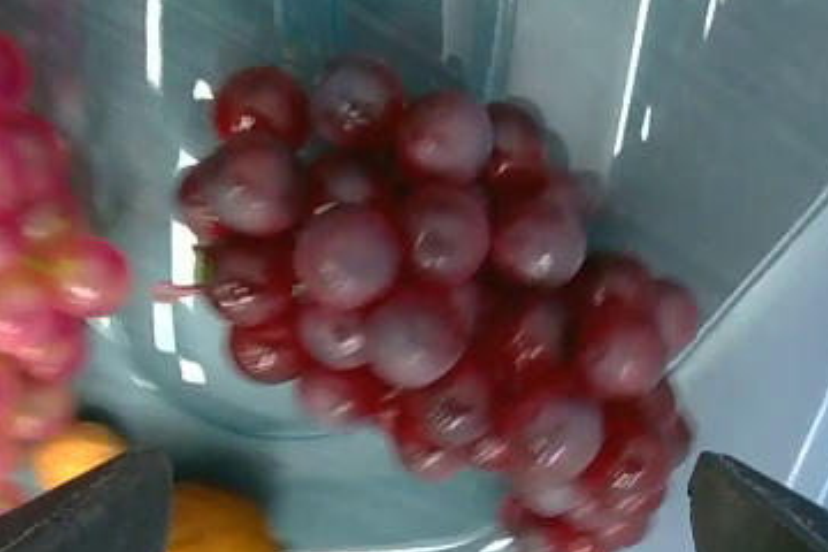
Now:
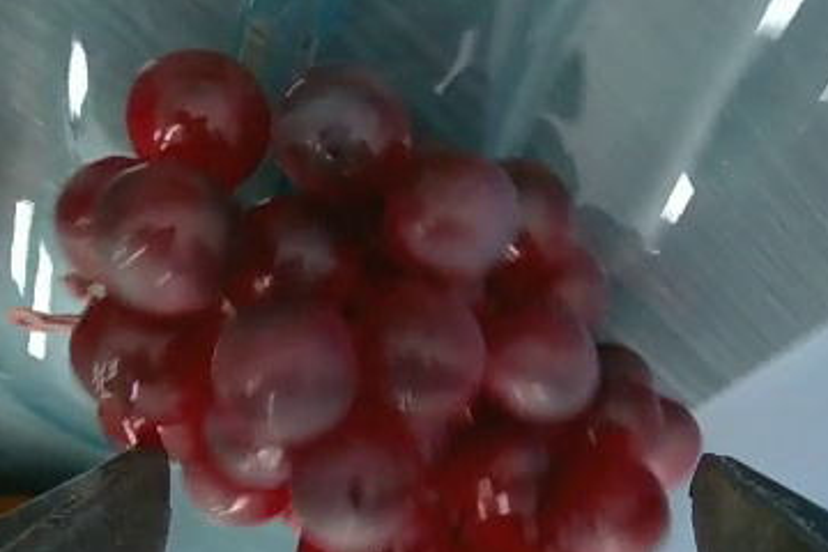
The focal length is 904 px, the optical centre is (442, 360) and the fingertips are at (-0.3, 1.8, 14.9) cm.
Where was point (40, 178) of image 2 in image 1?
[161, 207]
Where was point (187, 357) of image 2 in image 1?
[280, 270]
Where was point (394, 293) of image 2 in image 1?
[413, 195]
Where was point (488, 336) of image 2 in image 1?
[491, 223]
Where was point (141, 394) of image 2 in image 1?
[255, 304]
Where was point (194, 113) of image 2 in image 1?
[257, 107]
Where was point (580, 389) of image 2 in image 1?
[574, 258]
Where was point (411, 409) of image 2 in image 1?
[439, 266]
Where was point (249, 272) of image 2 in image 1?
[312, 204]
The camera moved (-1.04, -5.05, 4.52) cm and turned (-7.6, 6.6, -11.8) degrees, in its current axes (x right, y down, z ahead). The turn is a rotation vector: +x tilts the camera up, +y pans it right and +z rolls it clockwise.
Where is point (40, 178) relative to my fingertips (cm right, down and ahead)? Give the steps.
Match in image 1: (161, 207)
Lens distortion: small
With the camera's turn undone = (161, 207) rotated by (7.6, -6.6, 11.8) degrees = (84, 0)
Shift in y = 0 - 178 = -178 px
Pixels from centre = 0 - 360 = -360 px
Depth = (focal length * move down - pixels from centre * move ahead) / shift = (904 * (-5.05) - (-360) * 4.52) / (-178) = (-4565.2 - (-1627.2)) / (-178) = -2938 / (-178) = 16.5 cm
Right of the camera = (x - centre x) * depth / focal length = (40 - 442) * 16.5 / 904 = -7.3 cm
Down from the camera = (y - centre y) * depth / focal length = (178 - 360) * 16.5 / 904 = -3.3 cm
Offset = (right, down, depth) - fingertips = (-7.3, -3.3, 16.5) - (-0.3, 1.8, 14.9) = (-7.0, -5.1, 1.6) cm
Is that point where the fingertips would close? no
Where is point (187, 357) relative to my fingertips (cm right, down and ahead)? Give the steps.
Match in image 1: (280, 270)
Lens distortion: small
With the camera's turn undone = (280, 270) rotated by (7.6, -6.6, 11.8) degrees = (201, 99)
Shift in y = 99 - 357 = -258 px
Pixels from centre = 99 - 360 = -261 px
Depth = (focal length * move down - pixels from centre * move ahead) / shift = (904 * (-5.05) - (-261) * 4.52) / (-258) = (-4565.2 - (-1179.72)) / (-258) = -3385.48 / (-258) = 13.1 cm
Right of the camera = (x - centre x) * depth / focal length = (187 - 442) * 13.1 / 904 = -3.7 cm
Down from the camera = (y - centre y) * depth / focal length = (357 - 360) * 13.1 / 904 = 0.0 cm
Offset = (right, down, depth) - fingertips = (-3.7, 0.0, 13.1) - (-0.3, 1.8, 14.9) = (-3.4, -1.8, -1.8) cm
Is that point where the fingertips would close? no
